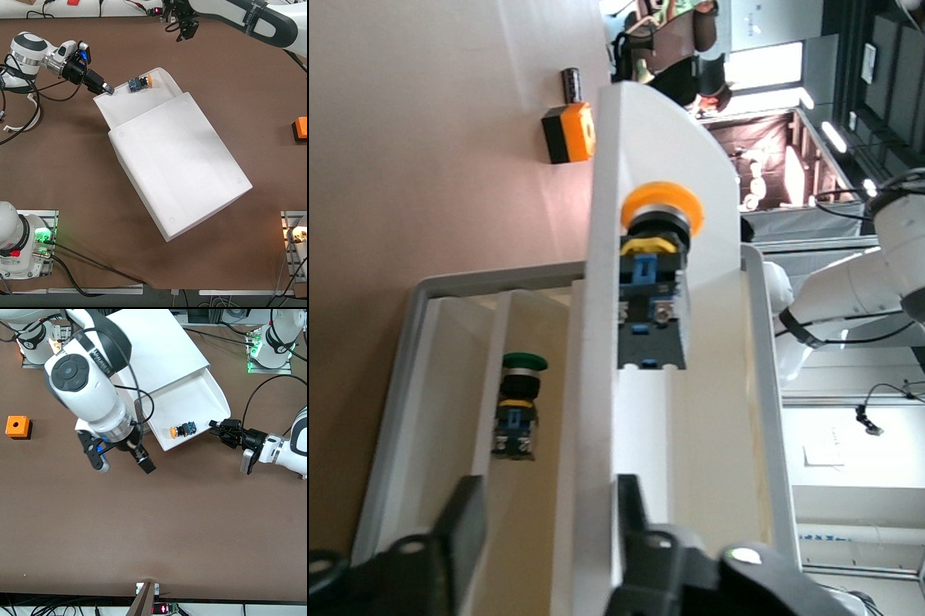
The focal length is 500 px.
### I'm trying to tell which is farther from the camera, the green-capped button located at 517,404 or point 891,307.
point 891,307

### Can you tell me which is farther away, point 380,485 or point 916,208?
point 916,208

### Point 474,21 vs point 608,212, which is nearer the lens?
point 608,212

